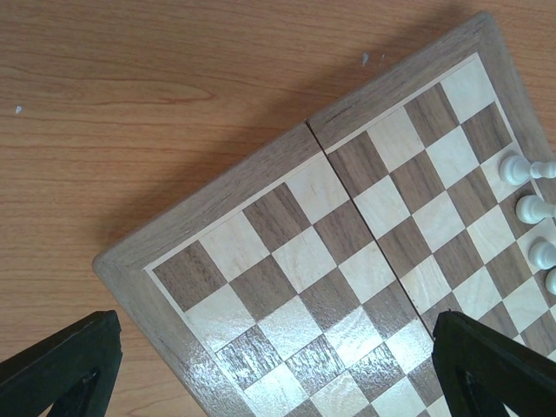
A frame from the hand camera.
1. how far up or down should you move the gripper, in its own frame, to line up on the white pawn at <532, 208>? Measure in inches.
It's 0.9 in down.
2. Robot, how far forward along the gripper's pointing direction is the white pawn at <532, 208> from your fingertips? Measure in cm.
Approx. 13.3 cm.
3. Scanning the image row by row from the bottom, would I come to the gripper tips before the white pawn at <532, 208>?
Yes.
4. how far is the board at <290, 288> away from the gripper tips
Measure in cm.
About 10.9 cm from the board at <290, 288>.
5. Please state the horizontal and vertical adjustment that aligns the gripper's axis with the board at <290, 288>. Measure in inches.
Shift 0.3 in to the right and 2.2 in down.
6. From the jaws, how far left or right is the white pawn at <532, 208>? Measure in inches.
Close to 6.7 in to the right.
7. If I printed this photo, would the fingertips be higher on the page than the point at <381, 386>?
Yes.
